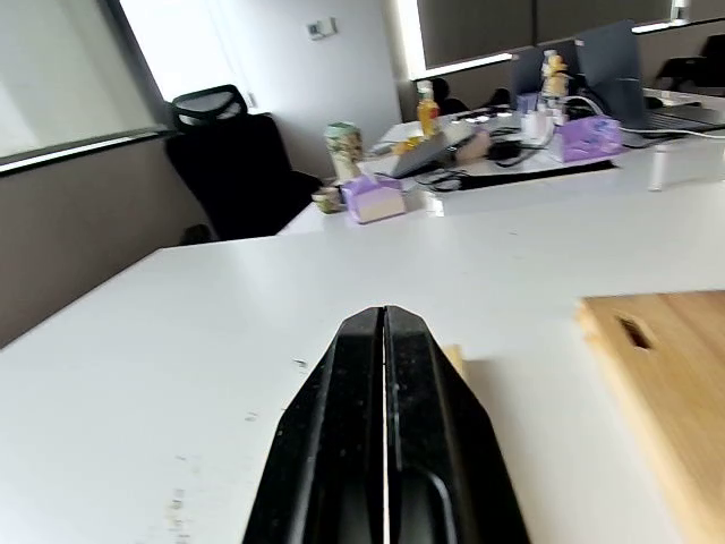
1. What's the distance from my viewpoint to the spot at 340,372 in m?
Around 0.068 m
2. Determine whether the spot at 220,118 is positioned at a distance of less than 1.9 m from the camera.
Yep
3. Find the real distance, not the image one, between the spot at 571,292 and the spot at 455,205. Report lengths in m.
Around 0.337 m
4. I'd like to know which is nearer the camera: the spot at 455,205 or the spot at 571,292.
The spot at 571,292
